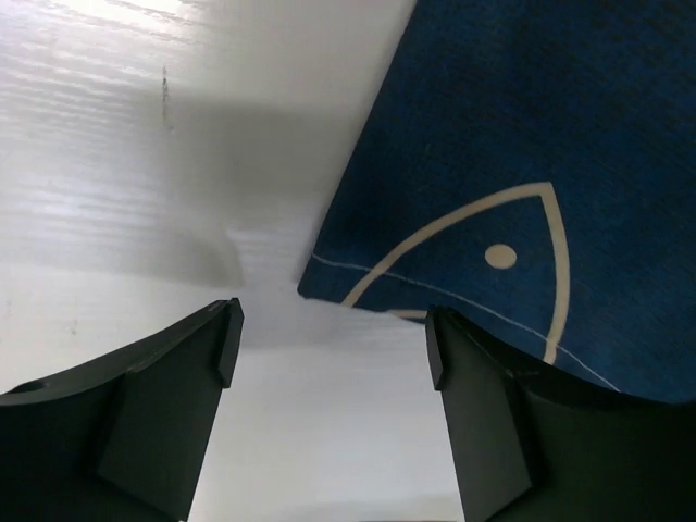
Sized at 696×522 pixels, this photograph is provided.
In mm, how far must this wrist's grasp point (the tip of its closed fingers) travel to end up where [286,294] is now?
22

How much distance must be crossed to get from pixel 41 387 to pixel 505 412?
0.085 meters

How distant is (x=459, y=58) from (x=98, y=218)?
11.8 cm

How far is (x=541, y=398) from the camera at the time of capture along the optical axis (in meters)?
0.068

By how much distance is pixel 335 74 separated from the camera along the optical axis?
0.395 ft

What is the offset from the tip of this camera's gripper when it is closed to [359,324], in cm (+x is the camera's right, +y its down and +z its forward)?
(1.1, 0.8, 2.9)

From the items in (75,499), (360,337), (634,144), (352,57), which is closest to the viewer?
(75,499)

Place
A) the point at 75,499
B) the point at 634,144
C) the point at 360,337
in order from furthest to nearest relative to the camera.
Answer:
the point at 360,337, the point at 634,144, the point at 75,499

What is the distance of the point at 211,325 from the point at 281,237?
38 mm

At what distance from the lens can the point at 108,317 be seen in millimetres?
152

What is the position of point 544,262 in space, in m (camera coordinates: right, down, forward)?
(0.075, -0.001, 0.162)

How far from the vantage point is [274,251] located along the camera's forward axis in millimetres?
150

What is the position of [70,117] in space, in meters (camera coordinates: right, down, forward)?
(-0.075, -0.040, 0.114)

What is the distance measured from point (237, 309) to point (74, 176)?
67mm

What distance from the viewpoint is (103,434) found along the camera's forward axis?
0.074 m

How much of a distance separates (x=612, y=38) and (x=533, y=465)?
0.119m

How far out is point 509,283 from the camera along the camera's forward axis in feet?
0.543

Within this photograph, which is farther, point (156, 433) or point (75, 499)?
point (156, 433)

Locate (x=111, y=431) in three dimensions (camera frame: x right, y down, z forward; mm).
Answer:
(-43, 30, 76)

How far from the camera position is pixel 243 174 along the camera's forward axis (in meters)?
0.132

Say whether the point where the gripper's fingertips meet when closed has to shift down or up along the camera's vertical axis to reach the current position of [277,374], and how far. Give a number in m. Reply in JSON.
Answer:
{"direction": "down", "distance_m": 0.031}

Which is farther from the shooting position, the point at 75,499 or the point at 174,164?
the point at 174,164

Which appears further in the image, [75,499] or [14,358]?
[14,358]

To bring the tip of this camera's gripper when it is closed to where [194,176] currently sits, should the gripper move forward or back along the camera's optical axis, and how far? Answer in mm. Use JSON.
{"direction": "back", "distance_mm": 20}

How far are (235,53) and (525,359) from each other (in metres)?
0.105

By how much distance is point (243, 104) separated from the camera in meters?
0.120

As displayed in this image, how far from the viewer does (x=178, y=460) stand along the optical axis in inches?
4.19
